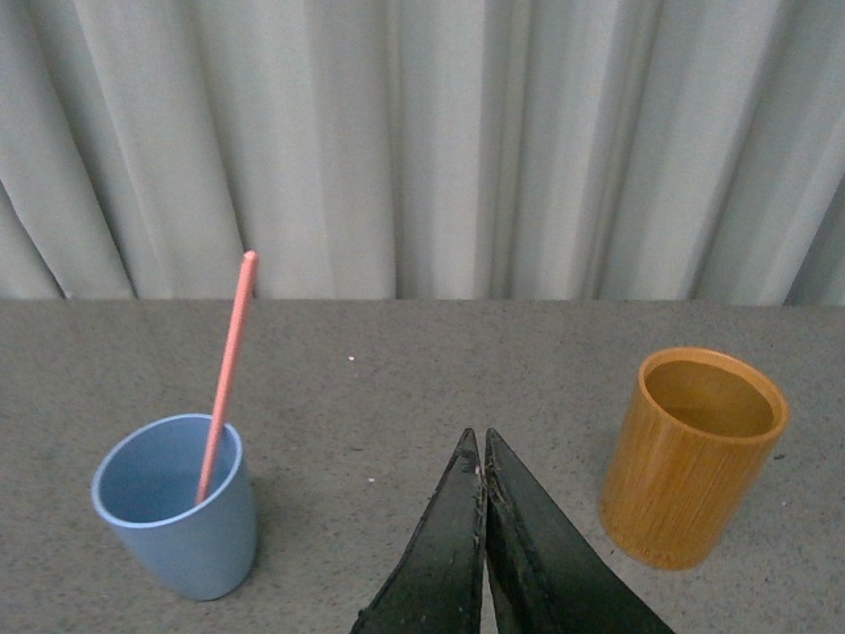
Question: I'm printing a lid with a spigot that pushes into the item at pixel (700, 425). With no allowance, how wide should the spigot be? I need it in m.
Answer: 0.075

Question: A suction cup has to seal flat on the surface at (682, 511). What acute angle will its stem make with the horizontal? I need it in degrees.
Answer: 1

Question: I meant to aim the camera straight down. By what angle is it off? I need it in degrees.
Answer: 55

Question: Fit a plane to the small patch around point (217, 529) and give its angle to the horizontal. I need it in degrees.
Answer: 83

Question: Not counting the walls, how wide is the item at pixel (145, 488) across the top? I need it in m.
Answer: 0.071

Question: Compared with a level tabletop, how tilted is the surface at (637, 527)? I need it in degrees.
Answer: 89

